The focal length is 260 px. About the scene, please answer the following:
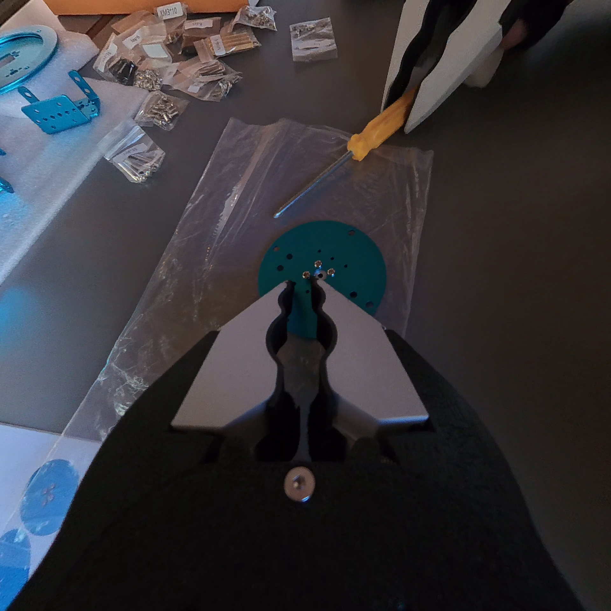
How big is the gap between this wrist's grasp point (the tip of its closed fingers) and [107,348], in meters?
0.14

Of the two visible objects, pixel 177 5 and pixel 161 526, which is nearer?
pixel 161 526

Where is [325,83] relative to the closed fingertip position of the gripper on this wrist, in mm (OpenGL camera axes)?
(17, 179, -71)

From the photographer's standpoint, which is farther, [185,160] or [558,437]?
[185,160]

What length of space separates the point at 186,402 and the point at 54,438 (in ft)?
0.51

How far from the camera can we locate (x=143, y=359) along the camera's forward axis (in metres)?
0.16

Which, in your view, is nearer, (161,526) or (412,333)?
(161,526)

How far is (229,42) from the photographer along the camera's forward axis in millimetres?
252

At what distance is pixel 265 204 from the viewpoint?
191 millimetres

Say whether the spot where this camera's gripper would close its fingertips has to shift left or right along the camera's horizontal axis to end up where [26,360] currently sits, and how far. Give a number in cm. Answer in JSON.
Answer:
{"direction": "left", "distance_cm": 19.0}

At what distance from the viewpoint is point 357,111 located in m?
0.21

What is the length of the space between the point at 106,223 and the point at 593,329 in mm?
329

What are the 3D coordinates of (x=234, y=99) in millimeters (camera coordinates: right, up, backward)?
(-65, 187, -233)

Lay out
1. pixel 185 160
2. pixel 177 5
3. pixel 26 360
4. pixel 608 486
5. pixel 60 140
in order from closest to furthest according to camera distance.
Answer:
pixel 608 486 → pixel 26 360 → pixel 185 160 → pixel 60 140 → pixel 177 5

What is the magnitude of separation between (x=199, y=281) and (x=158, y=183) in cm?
10.2

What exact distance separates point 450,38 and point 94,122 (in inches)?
11.86

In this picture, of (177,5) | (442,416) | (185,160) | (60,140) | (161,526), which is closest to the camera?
(161,526)

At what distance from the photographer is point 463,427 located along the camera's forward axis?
0.209ft

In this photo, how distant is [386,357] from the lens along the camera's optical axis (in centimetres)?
8.4

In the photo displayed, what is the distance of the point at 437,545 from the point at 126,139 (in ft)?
1.03

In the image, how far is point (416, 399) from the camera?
0.07 metres

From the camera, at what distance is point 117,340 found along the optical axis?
0.559ft

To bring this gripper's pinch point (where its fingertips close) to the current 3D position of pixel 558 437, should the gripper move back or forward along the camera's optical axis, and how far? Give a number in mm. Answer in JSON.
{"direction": "back", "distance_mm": 29}

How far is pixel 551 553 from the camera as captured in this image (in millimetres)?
110

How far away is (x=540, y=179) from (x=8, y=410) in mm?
375

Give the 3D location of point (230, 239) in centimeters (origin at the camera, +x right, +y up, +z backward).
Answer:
(-5.4, 4.8, -18.5)

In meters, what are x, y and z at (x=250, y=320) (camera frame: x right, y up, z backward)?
(-0.021, -0.006, -0.100)
